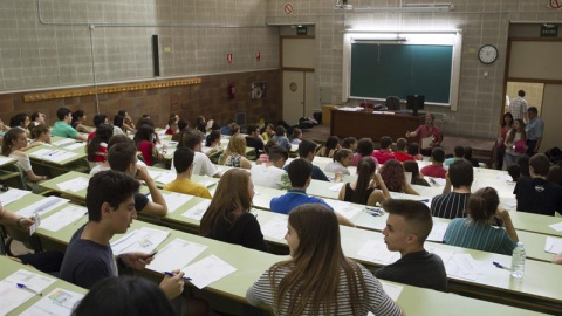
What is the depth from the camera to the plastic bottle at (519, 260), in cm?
308.8
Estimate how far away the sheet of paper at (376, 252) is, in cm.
338.1
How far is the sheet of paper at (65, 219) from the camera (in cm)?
392.4
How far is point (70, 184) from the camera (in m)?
4.938
